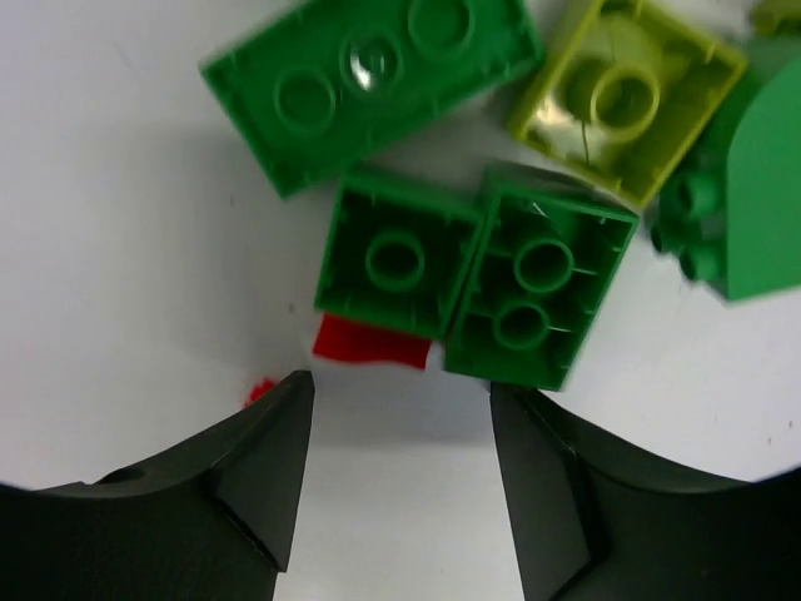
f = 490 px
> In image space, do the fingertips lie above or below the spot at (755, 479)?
above
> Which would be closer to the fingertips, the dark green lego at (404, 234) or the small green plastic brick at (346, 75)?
dark green lego
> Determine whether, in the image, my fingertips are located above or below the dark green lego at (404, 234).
below
